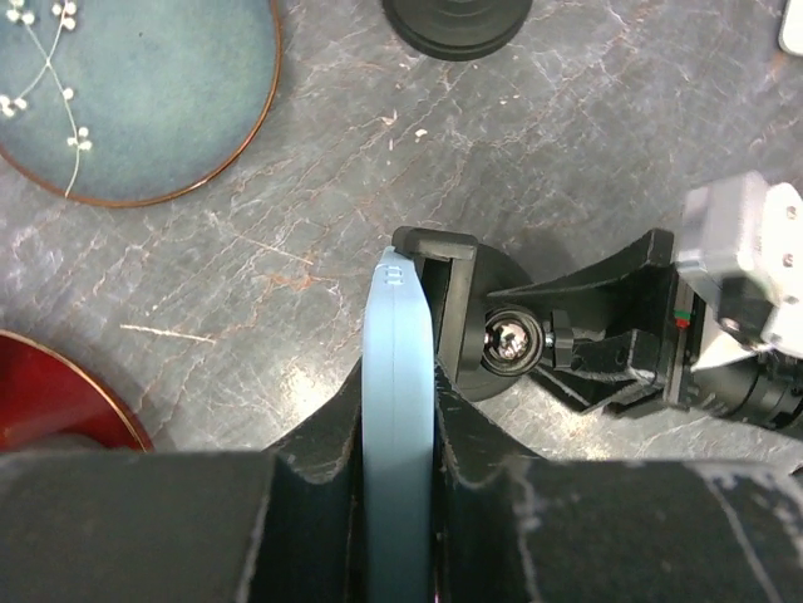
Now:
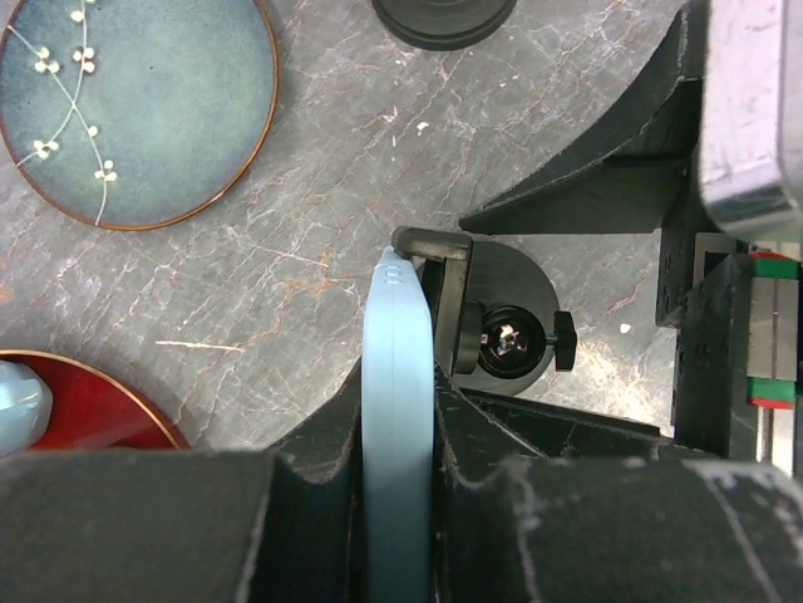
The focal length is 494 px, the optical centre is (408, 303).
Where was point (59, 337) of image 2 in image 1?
[10, 311]
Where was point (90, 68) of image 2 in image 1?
[71, 25]
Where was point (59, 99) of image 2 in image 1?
[32, 54]
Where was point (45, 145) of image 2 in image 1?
[12, 102]
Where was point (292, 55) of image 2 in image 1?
[294, 43]
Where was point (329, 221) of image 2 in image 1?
[317, 218]
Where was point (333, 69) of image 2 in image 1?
[335, 63]
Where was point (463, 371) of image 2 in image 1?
moved
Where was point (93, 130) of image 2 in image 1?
[68, 92]
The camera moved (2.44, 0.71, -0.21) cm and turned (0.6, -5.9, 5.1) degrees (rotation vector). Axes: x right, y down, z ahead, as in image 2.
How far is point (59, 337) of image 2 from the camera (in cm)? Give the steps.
Match in image 1: (10, 311)
Lens distortion: small
Without the rotation = (10, 311) rotated by (-0.6, 5.9, -5.1) degrees = (90, 346)
Parallax in x = 90 − 59 = 31 px
Pixels from centre = 90 − 408 = -318 px
Depth = (focal length × move right − pixels from centre × move ahead) ÷ parallax = (494 × 2.44 − (-318) × (-0.21)) ÷ 31 = (1205.36 − 66.78) ÷ 31 = 1138.58 ÷ 31 = 36.7 cm
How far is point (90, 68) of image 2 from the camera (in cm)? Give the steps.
Match in image 1: (71, 25)
Lens distortion: small
Without the rotation = (71, 25) rotated by (-0.6, 5.9, -5.1) degrees = (121, 76)
Parallax in x = 121 − 90 = 31 px
Pixels from centre = 121 − 408 = -287 px
Depth = (focal length × move right − pixels from centre × move ahead) ÷ parallax = (494 × 2.44 − (-287) × (-0.21)) ÷ 31 = (1205.36 − 60.27) ÷ 31 = 1145.09 ÷ 31 = 36.9 cm
